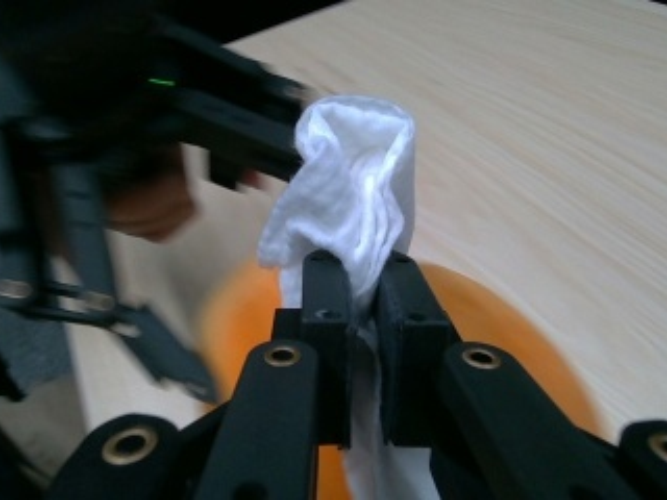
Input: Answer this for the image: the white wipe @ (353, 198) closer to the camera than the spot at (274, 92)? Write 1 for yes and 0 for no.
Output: 1
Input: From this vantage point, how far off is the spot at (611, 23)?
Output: 447 mm or so.
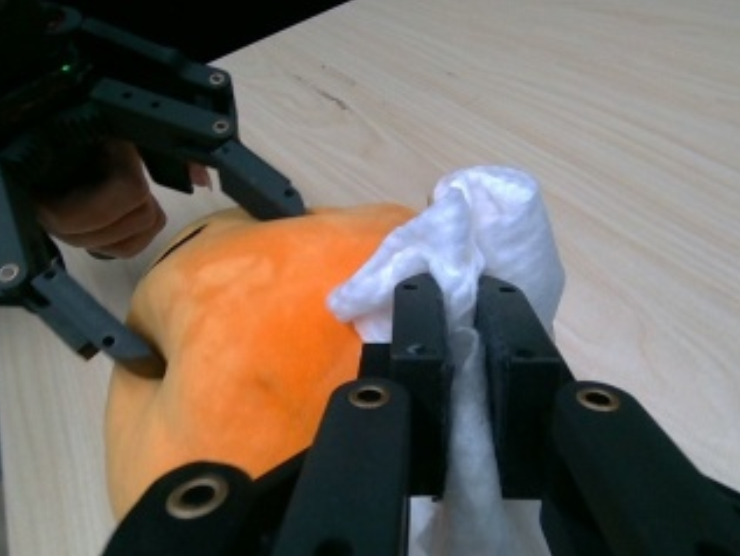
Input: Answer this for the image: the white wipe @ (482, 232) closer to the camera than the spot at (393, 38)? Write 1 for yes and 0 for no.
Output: 1
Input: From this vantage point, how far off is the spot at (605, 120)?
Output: 302 mm or so.
